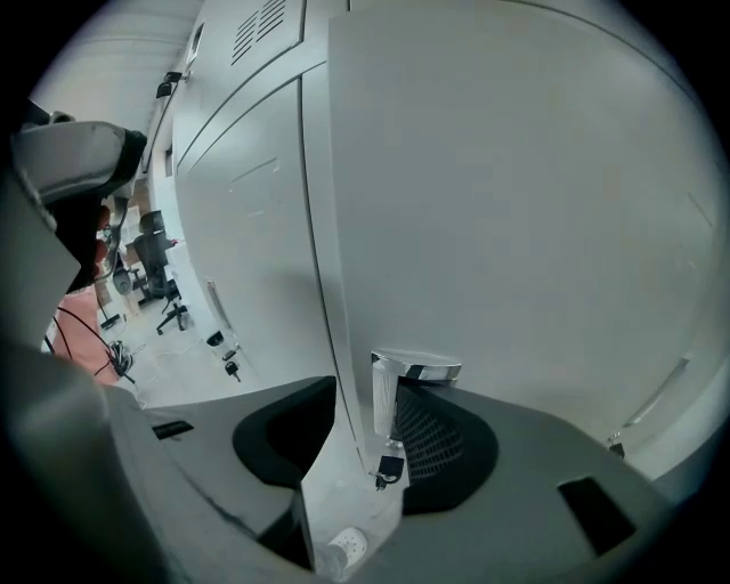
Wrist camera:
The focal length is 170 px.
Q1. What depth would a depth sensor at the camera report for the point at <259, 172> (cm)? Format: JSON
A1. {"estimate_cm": 8.9}

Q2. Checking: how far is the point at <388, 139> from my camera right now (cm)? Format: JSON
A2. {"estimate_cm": 5.8}

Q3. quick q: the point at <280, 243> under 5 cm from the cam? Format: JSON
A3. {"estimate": false}

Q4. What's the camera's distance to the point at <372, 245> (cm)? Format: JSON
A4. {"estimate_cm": 9.8}

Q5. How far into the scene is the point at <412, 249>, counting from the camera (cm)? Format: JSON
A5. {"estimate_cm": 8.5}

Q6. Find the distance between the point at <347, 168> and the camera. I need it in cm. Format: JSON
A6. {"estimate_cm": 7.0}

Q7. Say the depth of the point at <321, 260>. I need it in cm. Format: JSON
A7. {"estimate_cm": 9.9}

